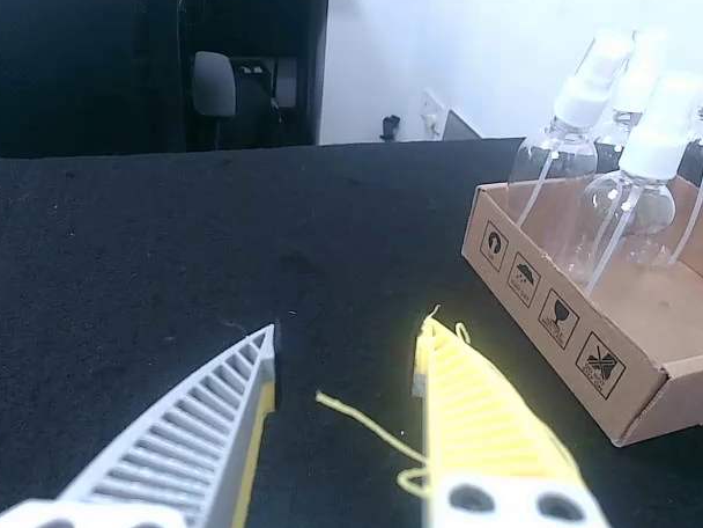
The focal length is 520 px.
Is it the case that point (332, 493) lies farther from the camera than the wall located at (491, 66)? nope
Is it the case that point (370, 151) lies farther from the camera than point (394, 95)? nope
Is it the case that point (28, 139) lies farther from the camera than point (476, 205)? yep
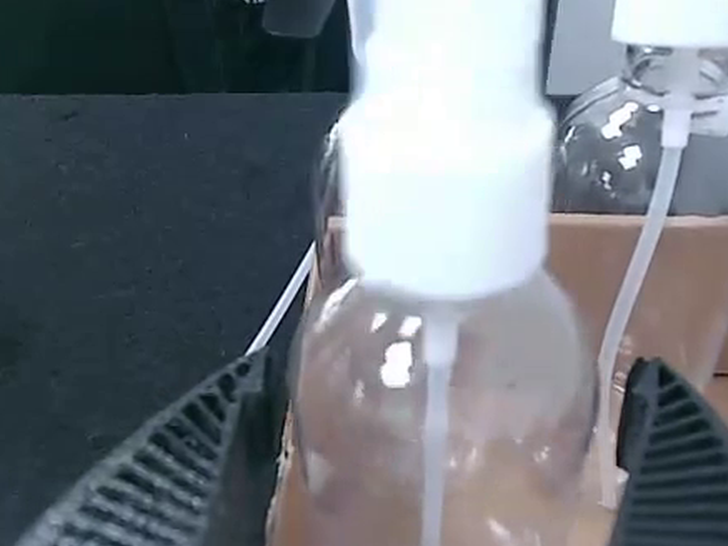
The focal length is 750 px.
Is it the case that point (205, 240) lies farther from the camera than point (39, 15)? nope
Is it the case that point (92, 15) lies farther from the camera than point (478, 480)? yep
Is it the case that point (565, 35) lies farther from the camera than point (642, 89)? yep
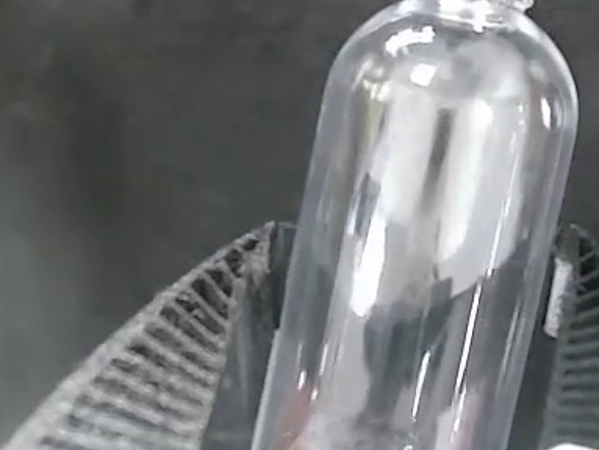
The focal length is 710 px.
Is it the case that point (568, 22) lies farther from the camera than point (202, 439)? yep
Is it the case that point (380, 328) lies farther from the camera than point (11, 88)? nope
Is it the case that point (108, 244) lies farther from the camera than point (529, 74)? yep
